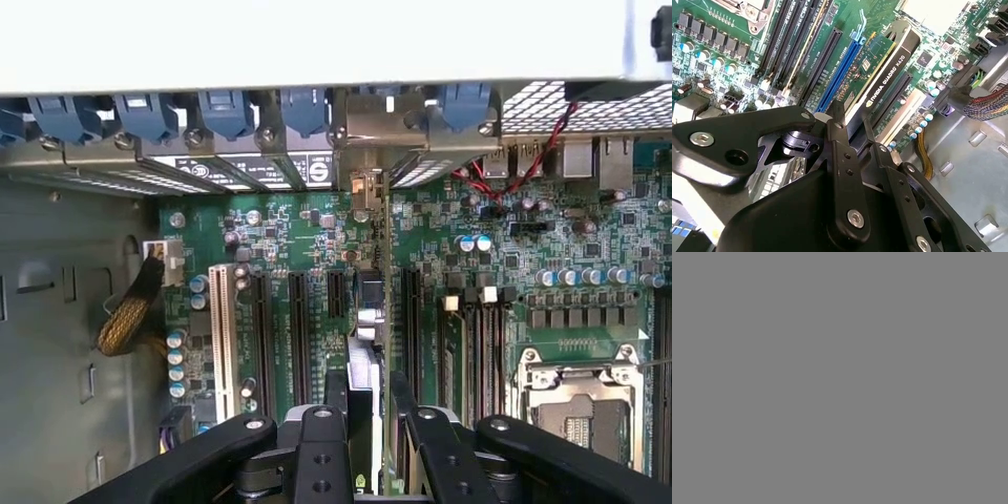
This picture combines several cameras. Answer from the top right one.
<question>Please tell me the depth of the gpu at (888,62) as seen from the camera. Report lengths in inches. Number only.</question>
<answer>4.8</answer>
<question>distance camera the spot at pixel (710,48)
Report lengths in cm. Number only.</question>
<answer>19.4</answer>
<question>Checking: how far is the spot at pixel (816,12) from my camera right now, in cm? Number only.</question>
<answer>18.0</answer>
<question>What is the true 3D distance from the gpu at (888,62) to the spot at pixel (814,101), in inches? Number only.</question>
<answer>4.5</answer>
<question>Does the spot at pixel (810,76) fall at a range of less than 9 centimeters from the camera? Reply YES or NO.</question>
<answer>NO.</answer>
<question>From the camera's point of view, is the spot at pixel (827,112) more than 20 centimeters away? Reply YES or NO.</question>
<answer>NO.</answer>
